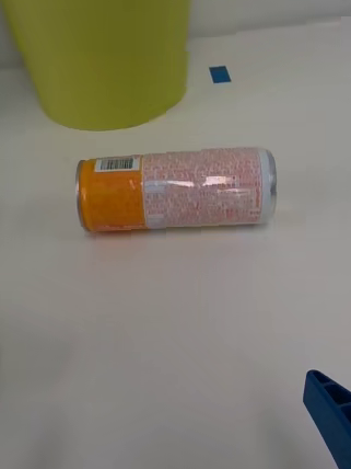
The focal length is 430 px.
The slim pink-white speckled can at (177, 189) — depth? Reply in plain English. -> It's 28.7 cm away.
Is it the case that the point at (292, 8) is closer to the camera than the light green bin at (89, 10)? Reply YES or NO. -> NO
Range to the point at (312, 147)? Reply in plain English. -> Roughly 38.6 cm from the viewpoint.
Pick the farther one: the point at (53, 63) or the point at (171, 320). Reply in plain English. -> The point at (53, 63), I'd say.
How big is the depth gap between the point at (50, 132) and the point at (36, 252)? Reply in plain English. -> Estimated 11.5 cm.
